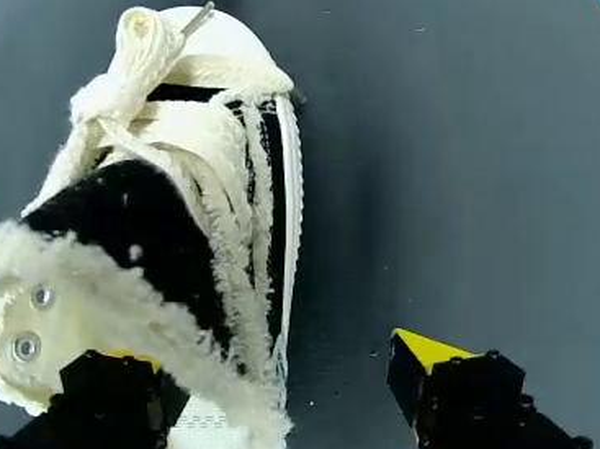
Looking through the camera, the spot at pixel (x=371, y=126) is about 0.182 m away.
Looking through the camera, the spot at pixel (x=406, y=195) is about 0.181 m away.
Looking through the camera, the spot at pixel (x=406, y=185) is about 0.181 m away.
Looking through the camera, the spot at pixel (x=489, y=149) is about 0.189 m away.
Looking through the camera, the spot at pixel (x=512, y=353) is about 0.182 m away.
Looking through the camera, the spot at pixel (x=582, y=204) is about 0.195 m away.
